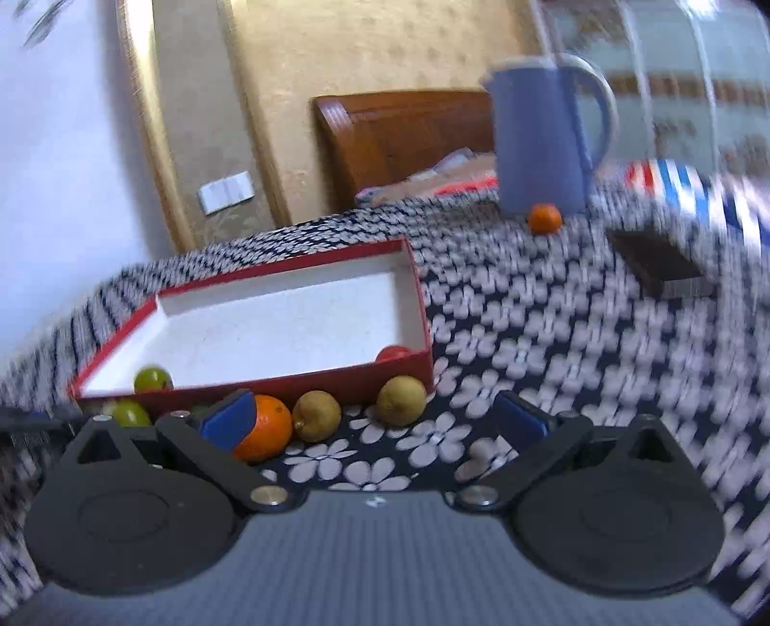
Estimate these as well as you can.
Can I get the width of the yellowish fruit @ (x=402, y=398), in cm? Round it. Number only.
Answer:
3
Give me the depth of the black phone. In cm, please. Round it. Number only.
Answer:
25
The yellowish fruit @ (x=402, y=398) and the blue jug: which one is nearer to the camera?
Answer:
yellowish fruit
